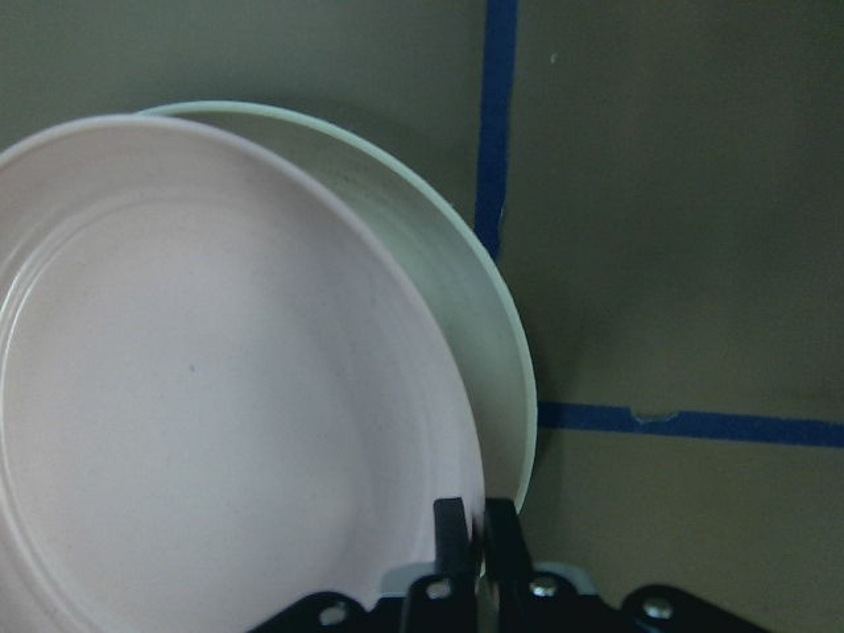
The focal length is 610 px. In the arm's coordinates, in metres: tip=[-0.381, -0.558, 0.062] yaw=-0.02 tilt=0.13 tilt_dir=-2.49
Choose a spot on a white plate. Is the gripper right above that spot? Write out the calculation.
White plate: at (235, 412)
Spot straight below the gripper: (477, 467)
Error right in the image: about -0.074 m
Error up in the image: about 0.025 m
Image right, in the arm's axes = (cos(yaw), sin(yaw)) = (cos(-0.02), sin(-0.02)) = (1.000, -0.020)
Image up, in the arm's axes = (-sin(yaw), cos(yaw)) = (0.020, 1.000)
Move = error right * image right + error up * image up = -0.074 * (1.000, -0.020) + 0.025 * (0.020, 1.000) = (-0.073, 0.026) m
New position = tip + move = (-0.381, -0.558) + (-0.073, 0.026) = (-0.454, -0.532) m
Distance to move = sqrt((-0.073)^2 + 0.026^2) = 0.077 m
Lined up (within 0.02 m)? 0.077 >= 0.02, so no
